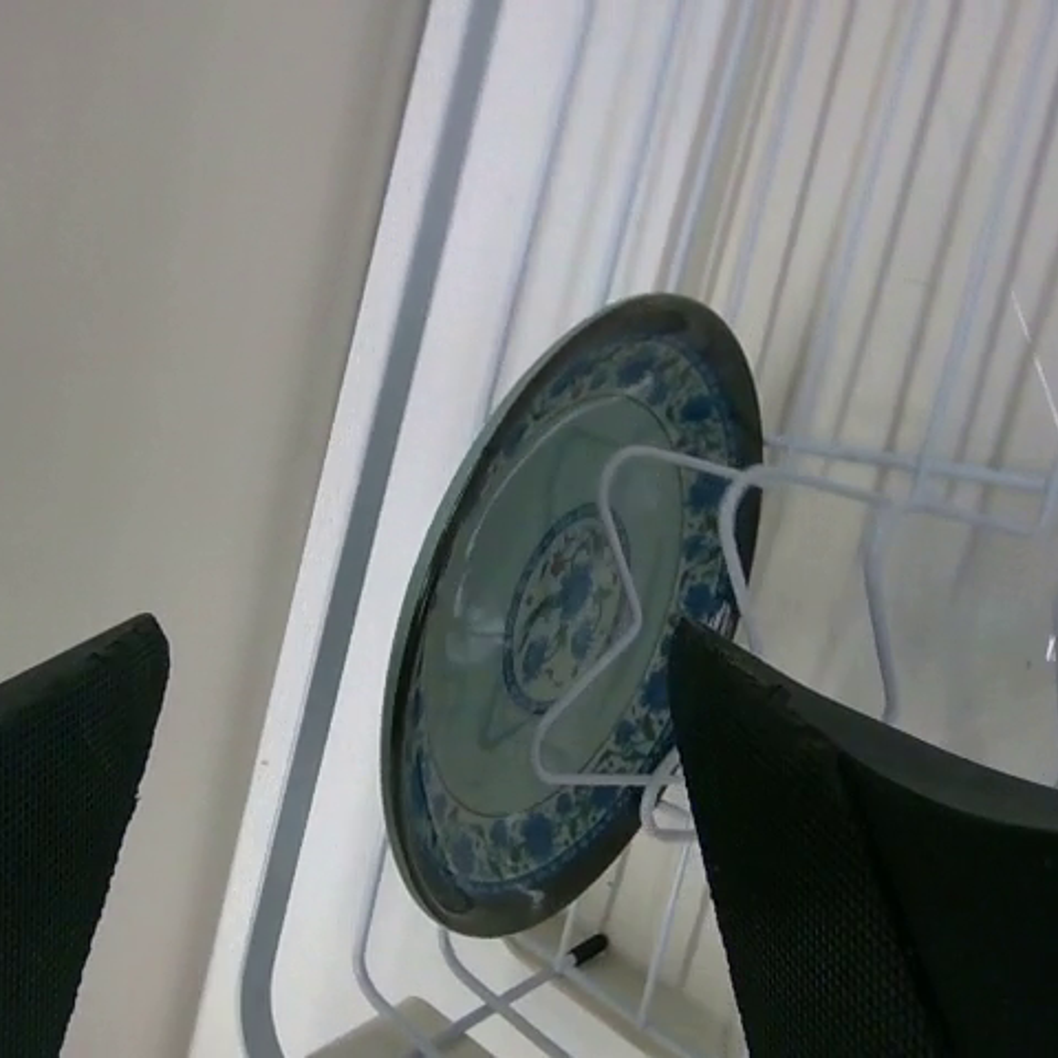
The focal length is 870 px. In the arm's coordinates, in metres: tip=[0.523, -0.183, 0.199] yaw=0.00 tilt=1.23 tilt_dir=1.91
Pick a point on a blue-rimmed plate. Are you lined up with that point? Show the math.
Blue-rimmed plate: pixel (536, 858)
Going straight down, the gripper lands at: (786, 674)
Error right in the picture ≈ -0.021 m
Error up in the picture ≈ -0.046 m
Picture right, in the arm's axes = (cos(yaw), sin(yaw)) = (cos(0.00), sin(0.00)) = (1.000, 0.000)
Picture up, in the arm's axes = (-sin(yaw), cos(yaw)) = (0.000, 1.000)
Move = error right * picture right + error up * picture up = -0.021 * (1.000, 0.000) + (-0.046) * (0.000, 1.000) = (-0.021, -0.046) m
Goal = tip + move = (0.523, -0.183) + (-0.021, -0.046) = (0.502, -0.229) m
Distance to move = sqrt((-0.021)^2 + (-0.046)^2) = 0.051 m
Lined up (within 0.02 m)? 0.051 >= 0.02, so no
